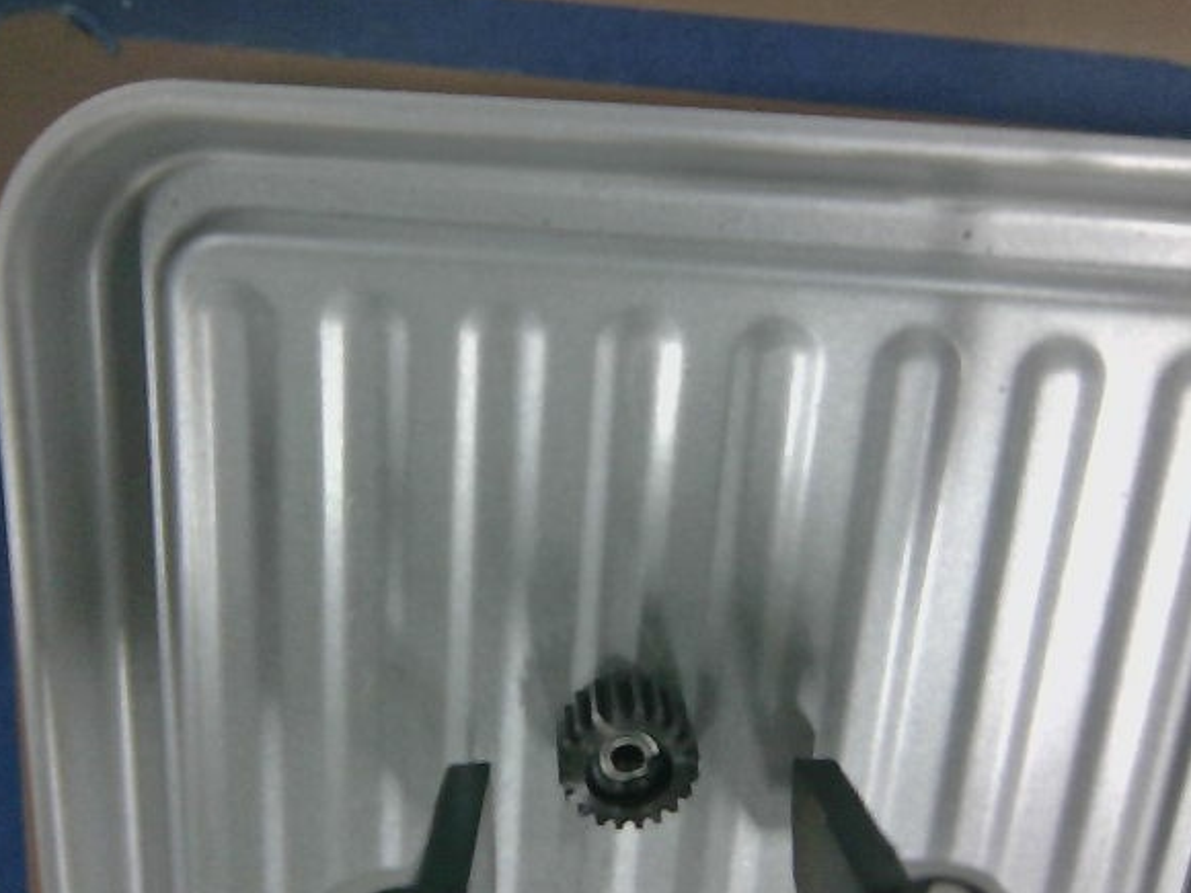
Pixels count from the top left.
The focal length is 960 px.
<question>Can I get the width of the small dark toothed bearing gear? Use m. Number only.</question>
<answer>0.021</answer>
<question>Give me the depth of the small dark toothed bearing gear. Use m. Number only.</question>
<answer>0.148</answer>
